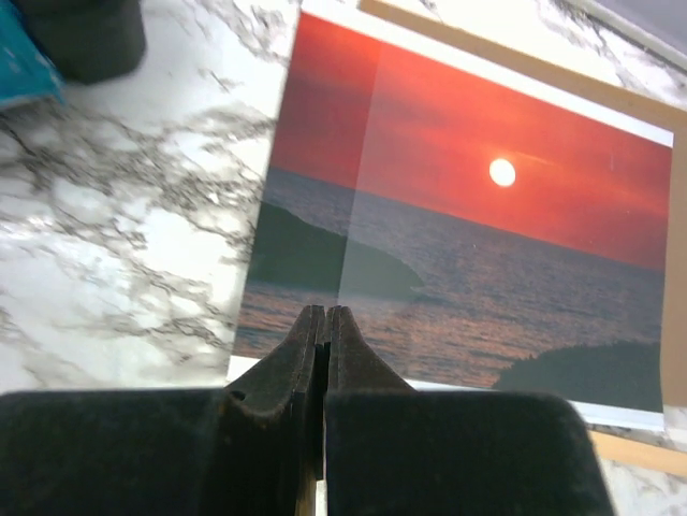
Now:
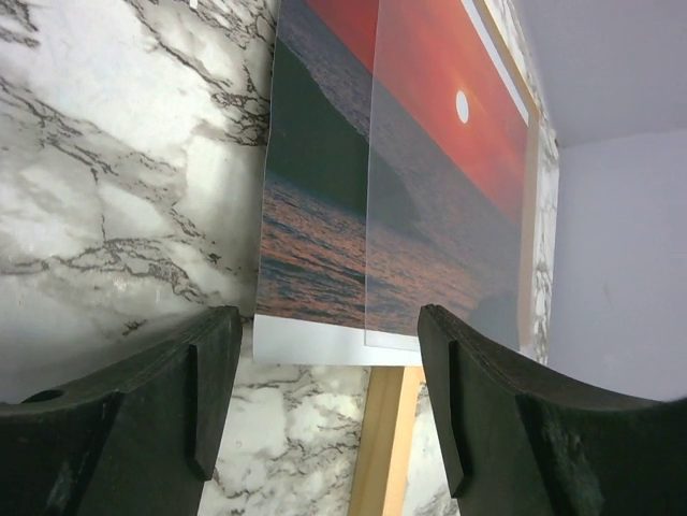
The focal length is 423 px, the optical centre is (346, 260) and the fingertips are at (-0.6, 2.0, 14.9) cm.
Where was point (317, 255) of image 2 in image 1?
[285, 322]
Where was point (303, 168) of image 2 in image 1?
[282, 270]
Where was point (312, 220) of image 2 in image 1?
[284, 301]
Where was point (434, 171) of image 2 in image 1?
[450, 241]
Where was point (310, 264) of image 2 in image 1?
[278, 328]
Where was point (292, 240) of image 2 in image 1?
[264, 314]
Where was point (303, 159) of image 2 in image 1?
[282, 265]
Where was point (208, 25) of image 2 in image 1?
[224, 207]
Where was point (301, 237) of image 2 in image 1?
[271, 312]
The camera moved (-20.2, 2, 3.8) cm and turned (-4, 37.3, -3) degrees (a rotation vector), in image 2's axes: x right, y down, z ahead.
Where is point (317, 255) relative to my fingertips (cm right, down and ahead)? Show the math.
Same point in image 1: (285, 322)
Lens distortion: small
Corrected for the turn = (285, 322) rotated by (4, -37.3, 3) degrees = (-86, 296)
Shift in x = -86 - 317 = -403 px
Pixels from centre = -86 - 346 = -432 px
Depth = (focal length × move right - pixels from centre × move ahead) / shift = (423 × (-20.2) - (-432) × 3.8) / (-403) = (-8544.6 - (-1641.6)) / (-403) = -6903 / (-403) = 17.1 cm
Right of the camera = (x - centre x) × depth / focal length = (317 - 346) × 17.1 / 423 = -1.2 cm
Down from the camera = (y - centre y) × depth / focal length = (255 - 260) × 17.1 / 423 = -0.2 cm
Offset = (right, down, depth) - fingertips = (-1.2, -0.2, 17.1) - (-0.6, 2.0, 14.9) = (-0.6, -2.2, 2.2) cm
Would closing now pinch that exact spot? no
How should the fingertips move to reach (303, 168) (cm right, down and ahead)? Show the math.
Same point in image 1: (282, 270)
Lens distortion: small
Corrected for the turn = (282, 270) rotated by (4, -37.3, 3) degrees = (-91, 223)
Shift in x = -91 - 303 = -394 px
Pixels from centre = -91 - 346 = -437 px
Depth = (focal length × move right - pixels from centre × move ahead) / shift = (423 × (-20.2) - (-437) × 3.8) / (-394) = (-8544.6 - (-1660.6)) / (-394) = -6884 / (-394) = 17.5 cm
Right of the camera = (x - centre x) × depth / focal length = (303 - 346) × 17.5 / 423 = -1.8 cm
Down from the camera = (y - centre y) × depth / focal length = (168 - 260) × 17.5 / 423 = -3.8 cm
Offset = (right, down, depth) - fingertips = (-1.8, -3.8, 17.5) - (-0.6, 2.0, 14.9) = (-1.2, -5.8, 2.6) cm
Would closing now pinch that exact spot? no
